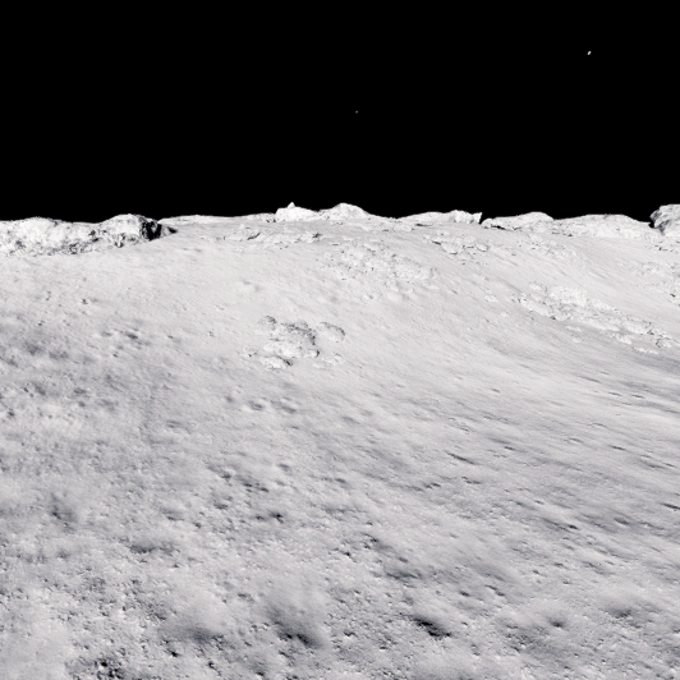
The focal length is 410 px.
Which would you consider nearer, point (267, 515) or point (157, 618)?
point (157, 618)

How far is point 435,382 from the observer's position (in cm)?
1764

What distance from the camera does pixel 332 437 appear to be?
1301cm

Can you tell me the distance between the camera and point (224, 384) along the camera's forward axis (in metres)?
15.7

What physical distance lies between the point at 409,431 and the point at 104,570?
9.23m

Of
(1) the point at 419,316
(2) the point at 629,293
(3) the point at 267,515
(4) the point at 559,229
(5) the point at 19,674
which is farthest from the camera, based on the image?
(4) the point at 559,229

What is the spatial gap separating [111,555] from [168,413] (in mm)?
5804

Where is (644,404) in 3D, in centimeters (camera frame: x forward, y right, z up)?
(1723, 1292, -274)

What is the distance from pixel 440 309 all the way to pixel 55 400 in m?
19.4

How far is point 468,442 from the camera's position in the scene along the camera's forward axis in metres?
13.3

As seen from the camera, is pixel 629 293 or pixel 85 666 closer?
pixel 85 666

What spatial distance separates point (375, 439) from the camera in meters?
13.2

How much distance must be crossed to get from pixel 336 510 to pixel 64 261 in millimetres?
27877

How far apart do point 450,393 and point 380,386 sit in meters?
2.93

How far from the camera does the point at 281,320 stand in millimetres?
21681

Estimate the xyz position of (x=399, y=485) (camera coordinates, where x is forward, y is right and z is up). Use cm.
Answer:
(1091, 159, -388)

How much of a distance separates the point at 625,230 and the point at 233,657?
63.7 meters

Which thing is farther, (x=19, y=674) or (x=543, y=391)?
(x=543, y=391)

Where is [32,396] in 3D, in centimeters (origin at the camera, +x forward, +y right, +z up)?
(1332, -996, -185)

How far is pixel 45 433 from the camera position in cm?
1161

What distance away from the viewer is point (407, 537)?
9092mm

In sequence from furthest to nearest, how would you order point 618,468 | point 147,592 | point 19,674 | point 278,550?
1. point 618,468
2. point 278,550
3. point 147,592
4. point 19,674

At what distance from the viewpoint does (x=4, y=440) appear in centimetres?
1111
